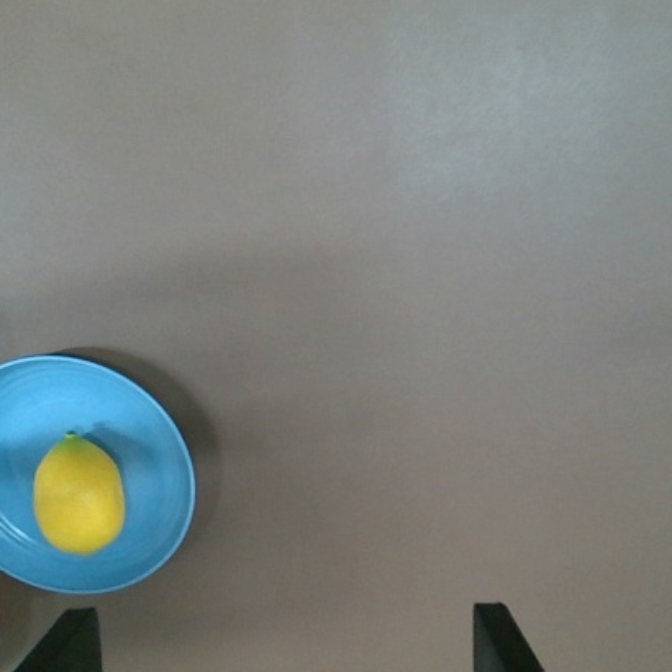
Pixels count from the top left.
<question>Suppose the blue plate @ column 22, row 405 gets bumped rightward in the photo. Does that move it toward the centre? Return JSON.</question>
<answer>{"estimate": "yes"}</answer>
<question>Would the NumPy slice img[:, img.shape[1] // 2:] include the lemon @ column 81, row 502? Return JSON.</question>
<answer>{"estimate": "no"}</answer>
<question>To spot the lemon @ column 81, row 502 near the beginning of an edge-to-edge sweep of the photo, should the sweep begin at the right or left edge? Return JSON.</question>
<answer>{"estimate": "left"}</answer>
